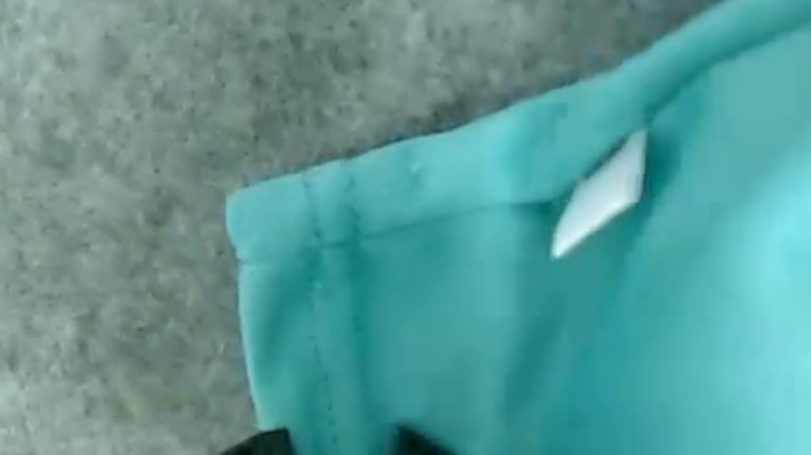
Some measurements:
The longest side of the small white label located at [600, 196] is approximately 0.018 m.
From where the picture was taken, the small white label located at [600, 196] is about 0.115 m away.
